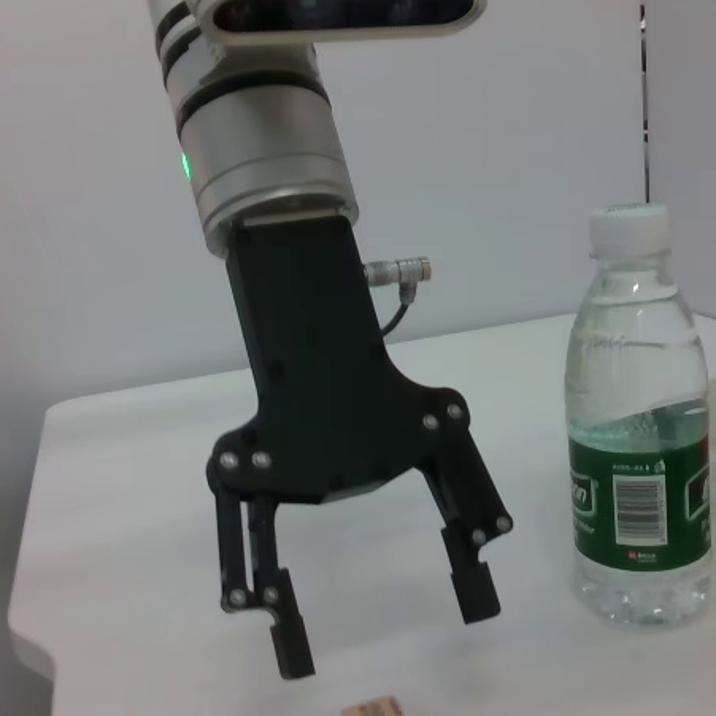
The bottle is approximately 6 cm in width.
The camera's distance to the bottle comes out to 40 cm.
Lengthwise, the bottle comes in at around 18 cm.
